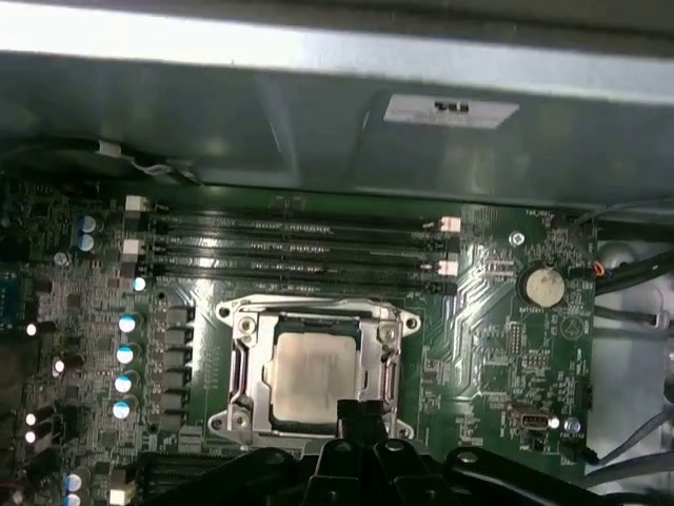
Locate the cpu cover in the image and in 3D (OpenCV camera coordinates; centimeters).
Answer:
(317, 312), at (-0.8, 2.7, 20.8)

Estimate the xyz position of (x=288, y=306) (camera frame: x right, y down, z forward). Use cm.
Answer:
(-2.3, 2.4, 20.6)

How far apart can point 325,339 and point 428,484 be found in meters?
0.113

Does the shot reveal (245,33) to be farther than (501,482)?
No

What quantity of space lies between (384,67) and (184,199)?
6.51 inches

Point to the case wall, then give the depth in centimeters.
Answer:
[317,116], 11.2 centimeters

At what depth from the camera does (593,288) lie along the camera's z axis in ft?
0.710

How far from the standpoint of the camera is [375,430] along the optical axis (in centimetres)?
13.2

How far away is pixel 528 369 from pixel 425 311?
2.41 inches

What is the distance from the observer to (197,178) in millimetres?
207

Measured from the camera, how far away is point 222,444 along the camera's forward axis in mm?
207

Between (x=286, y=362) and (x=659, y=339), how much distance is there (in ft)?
0.678

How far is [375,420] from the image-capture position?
142 mm

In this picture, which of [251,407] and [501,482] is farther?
[251,407]

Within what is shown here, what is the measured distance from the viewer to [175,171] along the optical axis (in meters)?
0.197

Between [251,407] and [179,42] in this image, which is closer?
[179,42]

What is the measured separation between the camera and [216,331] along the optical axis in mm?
207

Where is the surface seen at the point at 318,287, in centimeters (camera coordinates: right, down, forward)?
(-0.8, 1.5, 20.9)

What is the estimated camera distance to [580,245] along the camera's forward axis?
0.215 metres

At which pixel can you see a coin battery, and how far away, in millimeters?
(542, 286), 209 millimeters
